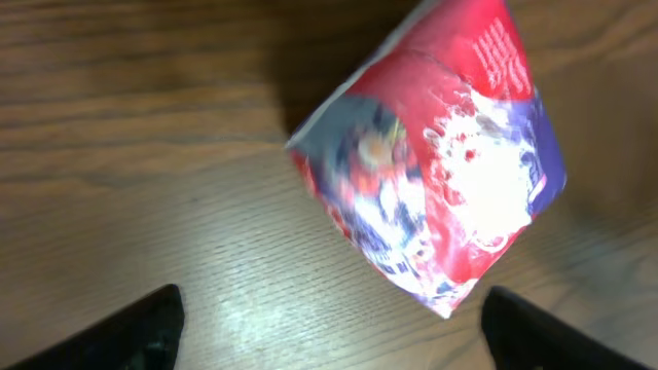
<question>Does the crinkly pink-and-purple plastic packet lie on the left-hand or right-hand side of the gripper?
A: right B: left</question>
<answer>A: right</answer>
<question>What's the distance to the crinkly pink-and-purple plastic packet from the camera position?
A: 61mm B: 132mm</question>
<answer>B: 132mm</answer>
